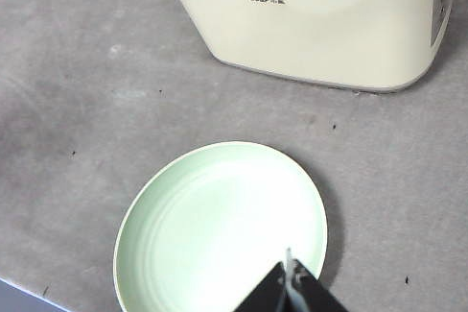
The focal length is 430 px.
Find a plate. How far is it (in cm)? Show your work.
Position in the image: (219, 216)
Opposite edges: (116, 290), (311, 182)
Size in the image = √((311 − 116)² + (290 − 182)²) = 223 px
Real size ≈ 19.7 cm
Depth = focal length × real size ÷ size in the image = 430 × 19.7 ÷ 223 = 38.0 cm
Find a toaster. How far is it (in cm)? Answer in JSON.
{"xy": [357, 24], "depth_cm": 34.3}
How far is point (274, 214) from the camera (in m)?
0.40
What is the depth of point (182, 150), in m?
0.46
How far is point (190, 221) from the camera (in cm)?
41.6
